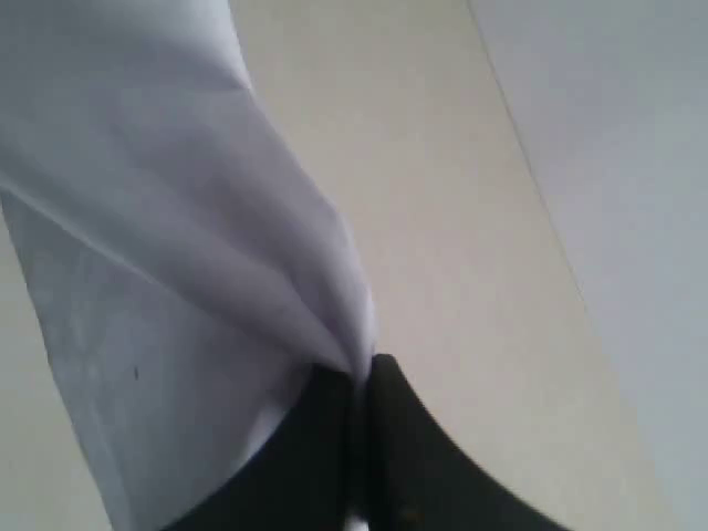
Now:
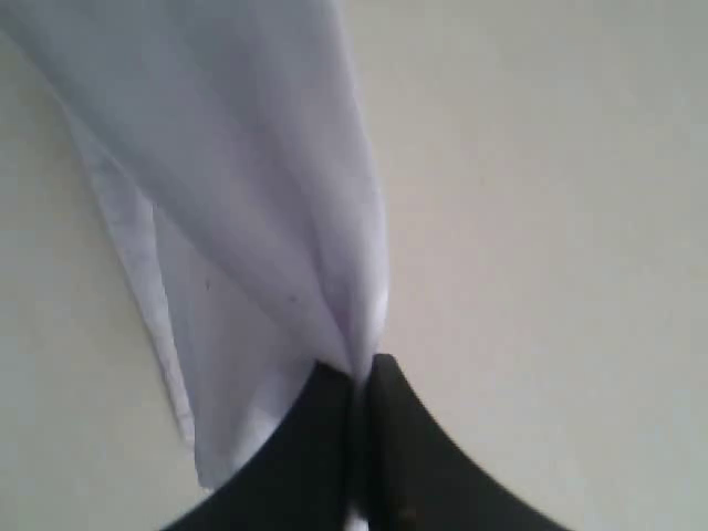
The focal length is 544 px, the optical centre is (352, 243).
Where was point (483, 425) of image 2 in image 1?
hidden
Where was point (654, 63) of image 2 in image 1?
[453, 241]
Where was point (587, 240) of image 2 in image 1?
[412, 358]
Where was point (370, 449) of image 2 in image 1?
on the gripper
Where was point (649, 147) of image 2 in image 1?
[452, 296]
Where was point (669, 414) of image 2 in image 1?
hidden
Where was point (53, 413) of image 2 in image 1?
out of view
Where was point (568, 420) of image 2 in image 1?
hidden
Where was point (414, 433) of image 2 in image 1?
on the gripper
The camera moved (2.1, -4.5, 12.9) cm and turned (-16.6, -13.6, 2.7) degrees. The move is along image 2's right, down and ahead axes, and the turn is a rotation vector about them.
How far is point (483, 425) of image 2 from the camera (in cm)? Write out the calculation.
In image 1: hidden, so can't triangulate
Depth by eye ≈ 36.0 cm
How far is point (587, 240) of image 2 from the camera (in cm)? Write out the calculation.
In image 1: (412, 358)
Lens distortion: small
Corrected for the turn = (412, 358) rotated by (16.6, 13.6, -2.7) degrees = (549, 194)
Disparity in y = 194 - 240 = -46 px
Pixels from centre = 194 - 243 = -49 px
Depth = (focal length × move down - pixels from centre × move ahead) / disparity = (544 × (-4.5) - (-49) × 12.9) / (-46) = (-2448 - (-632.1)) / (-46) = -1815.9 / (-46) = 39.5 cm
